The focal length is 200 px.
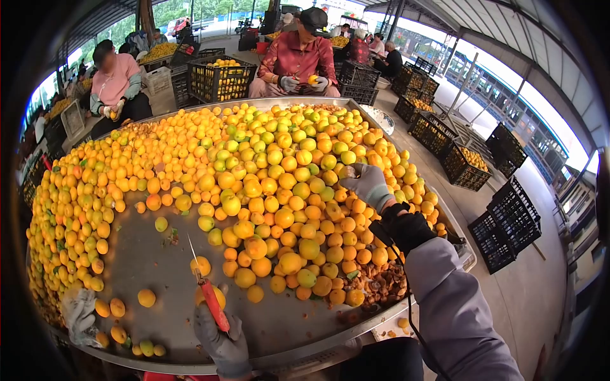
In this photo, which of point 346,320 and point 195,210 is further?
point 195,210

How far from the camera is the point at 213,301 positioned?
209mm

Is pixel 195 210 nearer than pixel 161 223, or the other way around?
pixel 161 223

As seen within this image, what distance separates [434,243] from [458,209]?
1.423 metres

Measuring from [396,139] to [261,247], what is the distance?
72.53 inches

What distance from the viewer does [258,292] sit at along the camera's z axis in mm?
391

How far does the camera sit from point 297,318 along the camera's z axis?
393mm

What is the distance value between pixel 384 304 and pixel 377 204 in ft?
0.905

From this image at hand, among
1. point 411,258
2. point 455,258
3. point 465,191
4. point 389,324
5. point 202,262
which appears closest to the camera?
point 455,258

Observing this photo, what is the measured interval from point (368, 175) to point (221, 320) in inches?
15.54

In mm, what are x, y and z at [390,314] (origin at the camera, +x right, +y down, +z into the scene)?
(182, 278, 377)

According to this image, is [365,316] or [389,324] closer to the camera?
[365,316]

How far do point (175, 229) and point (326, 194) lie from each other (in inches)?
18.20

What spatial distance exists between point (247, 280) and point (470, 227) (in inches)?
63.16

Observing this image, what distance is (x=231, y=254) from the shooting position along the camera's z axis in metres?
0.437

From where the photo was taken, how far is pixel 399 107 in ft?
7.185

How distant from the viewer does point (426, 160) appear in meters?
1.640

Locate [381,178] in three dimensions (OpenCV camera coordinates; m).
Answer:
(0.152, -0.043, 0.418)

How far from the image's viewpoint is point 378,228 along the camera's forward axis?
0.412 meters

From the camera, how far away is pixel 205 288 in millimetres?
203

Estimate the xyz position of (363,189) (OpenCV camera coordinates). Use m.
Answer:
(0.108, -0.018, 0.417)

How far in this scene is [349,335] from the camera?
0.351 meters

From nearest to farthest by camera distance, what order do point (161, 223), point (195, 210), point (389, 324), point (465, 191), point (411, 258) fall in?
point (411, 258) < point (161, 223) < point (195, 210) < point (389, 324) < point (465, 191)
